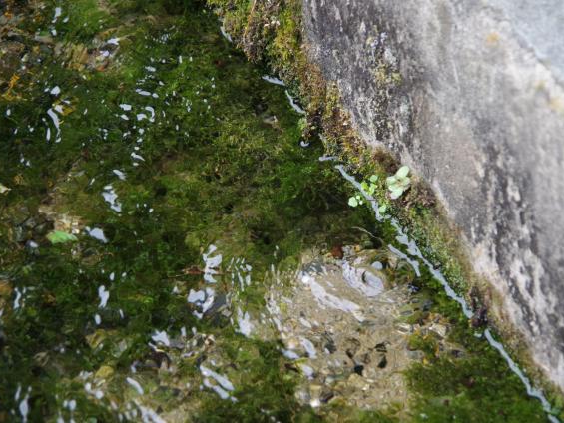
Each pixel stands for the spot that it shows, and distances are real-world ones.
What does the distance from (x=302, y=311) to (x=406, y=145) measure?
875 mm

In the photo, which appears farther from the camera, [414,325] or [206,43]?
[206,43]

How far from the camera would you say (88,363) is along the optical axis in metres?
2.73

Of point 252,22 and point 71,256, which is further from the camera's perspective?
point 252,22

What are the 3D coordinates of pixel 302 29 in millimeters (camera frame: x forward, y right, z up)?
(3549, 111, 965)

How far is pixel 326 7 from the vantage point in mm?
3237

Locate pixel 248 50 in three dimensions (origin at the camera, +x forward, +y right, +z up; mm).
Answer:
(3923, -198, 942)

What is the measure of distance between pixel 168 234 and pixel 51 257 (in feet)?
1.75

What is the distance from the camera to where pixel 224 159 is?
348 cm

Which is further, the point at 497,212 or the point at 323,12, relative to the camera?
the point at 323,12

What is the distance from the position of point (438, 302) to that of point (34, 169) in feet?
6.90

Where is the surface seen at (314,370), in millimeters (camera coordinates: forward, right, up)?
(2689, 132, -639)

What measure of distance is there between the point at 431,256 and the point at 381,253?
225 mm

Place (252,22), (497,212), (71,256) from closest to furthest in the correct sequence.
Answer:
(497,212) → (71,256) → (252,22)

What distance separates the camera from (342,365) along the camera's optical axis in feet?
8.85

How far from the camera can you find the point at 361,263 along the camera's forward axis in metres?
3.03

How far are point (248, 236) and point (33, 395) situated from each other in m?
1.14

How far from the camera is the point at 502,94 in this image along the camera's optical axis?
2.26m

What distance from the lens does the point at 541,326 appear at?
7.94 feet

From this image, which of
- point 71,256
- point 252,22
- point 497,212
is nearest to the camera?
point 497,212

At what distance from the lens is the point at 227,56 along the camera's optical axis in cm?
402

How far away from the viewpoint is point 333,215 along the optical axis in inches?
128

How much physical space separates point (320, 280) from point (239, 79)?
1.46 meters
